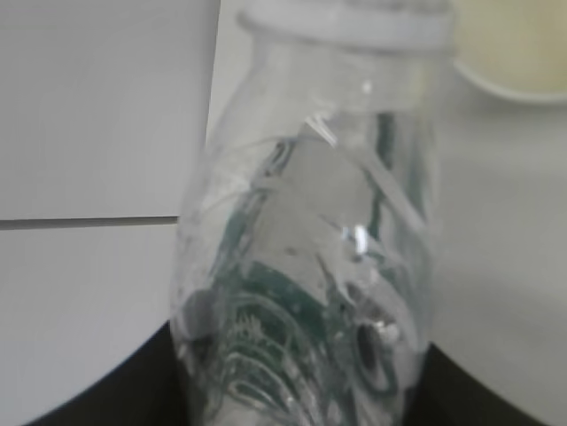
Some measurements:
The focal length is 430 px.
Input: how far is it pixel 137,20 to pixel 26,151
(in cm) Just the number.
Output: 14.6
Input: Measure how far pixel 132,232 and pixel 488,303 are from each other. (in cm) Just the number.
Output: 31.4
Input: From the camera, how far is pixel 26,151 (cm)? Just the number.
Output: 34.1
